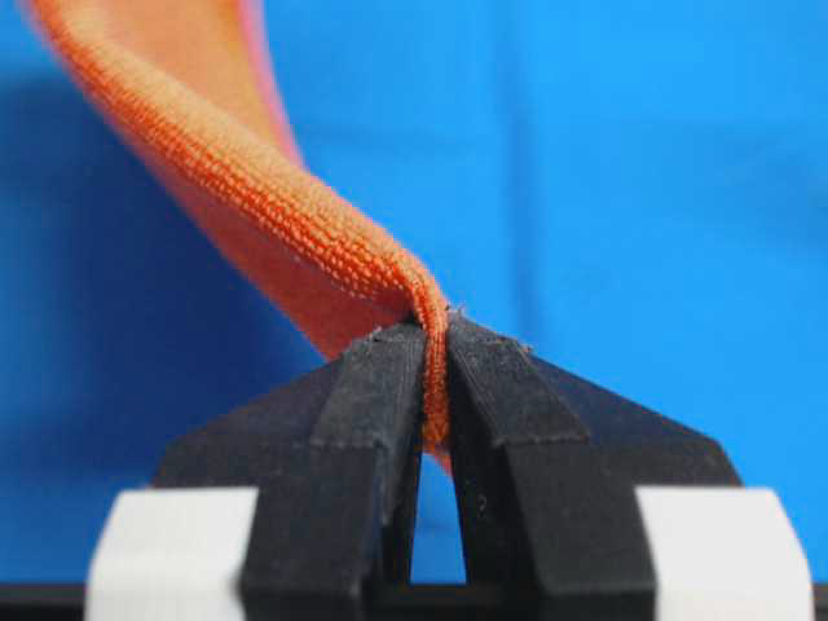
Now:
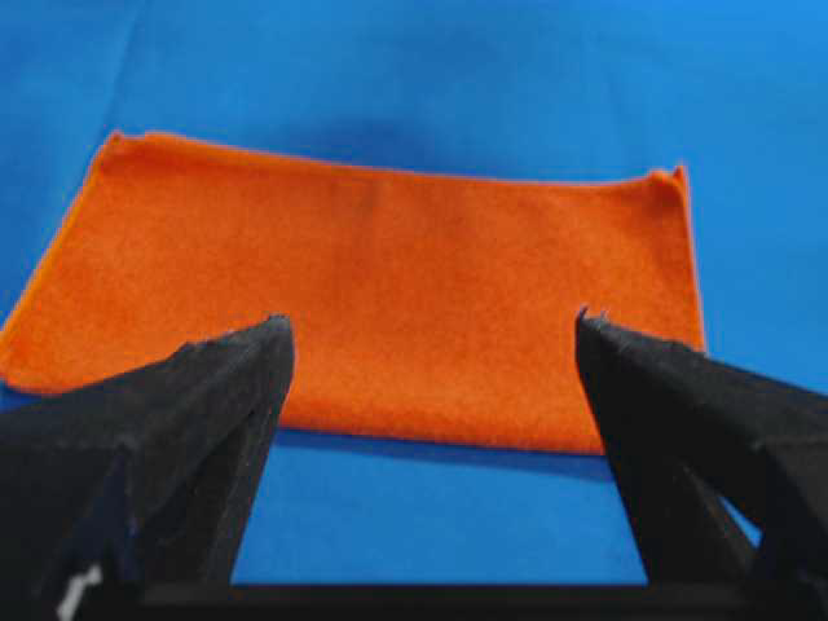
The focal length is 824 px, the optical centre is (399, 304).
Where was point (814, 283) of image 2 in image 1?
[661, 165]
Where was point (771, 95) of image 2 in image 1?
out of view
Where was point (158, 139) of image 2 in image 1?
out of view
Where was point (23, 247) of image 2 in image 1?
out of view
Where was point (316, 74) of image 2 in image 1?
out of view
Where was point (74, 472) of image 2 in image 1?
on the gripper
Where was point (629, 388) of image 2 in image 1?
on the gripper
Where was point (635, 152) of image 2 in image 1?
[498, 20]
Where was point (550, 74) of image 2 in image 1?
out of view
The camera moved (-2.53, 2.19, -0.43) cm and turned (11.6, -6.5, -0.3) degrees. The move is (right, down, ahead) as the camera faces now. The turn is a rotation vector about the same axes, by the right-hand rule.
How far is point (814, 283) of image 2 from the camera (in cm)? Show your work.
In image 1: (661, 165)
Lens distortion: small
Without the rotation = (661, 165) rotated by (-11.6, 6.5, 0.3) degrees = (764, 333)
Disparity in x = 764 - 814 = -50 px
Pixels from centre = 764 - 399 = 365 px
Depth = (focal length × move right - pixels from centre × move ahead) / disparity = (824 × (-2.53) - 365 × (-0.43)) / (-50) = (-2084.72 - (-156.95)) / (-50) = -1927.77 / (-50) = 38.6 cm
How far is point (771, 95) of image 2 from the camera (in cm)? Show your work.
In image 1: out of view, so can't triangulate
Depth by eye ≈ 45.2 cm
